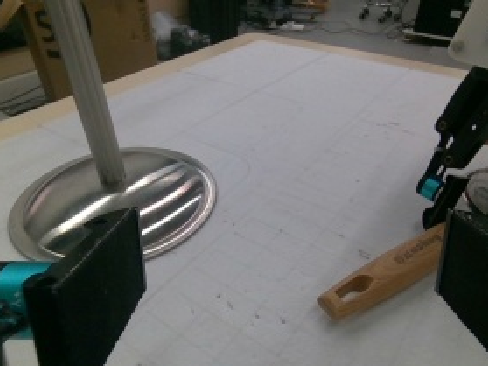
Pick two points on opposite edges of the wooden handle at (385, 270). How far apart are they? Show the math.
Real size ≈ 2.1 cm
Edge pixels: (378, 258), (397, 292)
Size in the image = sqrt((397 - 378)^2 + (292 - 258)^2) = 39 px
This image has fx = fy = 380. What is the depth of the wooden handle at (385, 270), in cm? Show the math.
Depth = focal length * real size / size in the image = 380 * 2.1 / 39 = 20.5 cm
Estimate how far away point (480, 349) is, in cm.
19.2
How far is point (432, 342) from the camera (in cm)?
19.6
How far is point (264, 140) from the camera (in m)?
0.36
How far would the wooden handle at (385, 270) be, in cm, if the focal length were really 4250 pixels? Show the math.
Depth = focal length * real size / size in the image = 4250 * 2.1 / 39 = 228.8 cm
